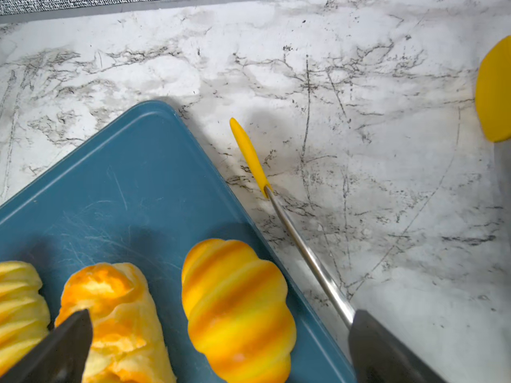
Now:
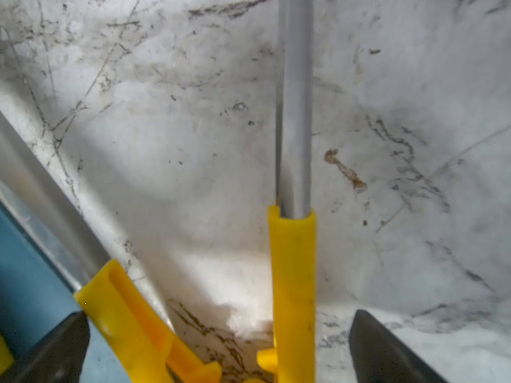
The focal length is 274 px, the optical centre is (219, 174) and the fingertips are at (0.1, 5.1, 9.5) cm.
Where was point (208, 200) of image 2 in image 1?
[466, 359]
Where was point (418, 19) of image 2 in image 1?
out of view
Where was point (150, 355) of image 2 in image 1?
out of view
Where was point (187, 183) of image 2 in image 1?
[448, 342]
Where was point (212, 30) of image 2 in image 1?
[458, 249]
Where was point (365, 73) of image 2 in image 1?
out of view
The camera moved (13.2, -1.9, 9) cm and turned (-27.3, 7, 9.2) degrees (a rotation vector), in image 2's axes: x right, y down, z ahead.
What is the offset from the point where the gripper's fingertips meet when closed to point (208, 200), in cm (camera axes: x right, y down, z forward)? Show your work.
In image 1: (466, 359)
Lens distortion: small
With the camera's turn undone = (466, 359) rotated by (27.3, -7, -9.2) degrees = (395, 170)
Parallax in x = 395 - 208 = 187 px
Pixels from centre = 395 - 219 = 176 px
Depth = (focal length * move right - pixels from centre * move ahead) / parallax = (274 * 13.2 - 176 * 9) / 187 = (3616.8 - 1584) / 187 = 2032.8 / 187 = 10.9 cm
Right of the camera = (x - centre x) * depth / focal length = (208 - 219) * 10.9 / 274 = -0.4 cm
Down from the camera = (y - centre y) * depth / focal length = (200 - 174) * 10.9 / 274 = 1.0 cm
Offset = (right, down, depth) - fingertips = (-0.4, 1.0, 10.9) - (0.1, 5.1, 9.5) = (-0.5, -4.1, 1.4) cm
Would the fingertips close on that exact spot? no
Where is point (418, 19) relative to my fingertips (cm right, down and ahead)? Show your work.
In image 1: out of view, so can't triangulate
Estimated depth ≈ 8.9 cm
Right of the camera ≈ 6.5 cm
Down from the camera ≈ -4.7 cm
Offset = (right, down, depth) - fingertips = (6.5, -4.7, 8.9) - (0.1, 5.1, 9.5) = (6.4, -9.8, -0.6) cm
Would the fingertips close on that exact spot? no
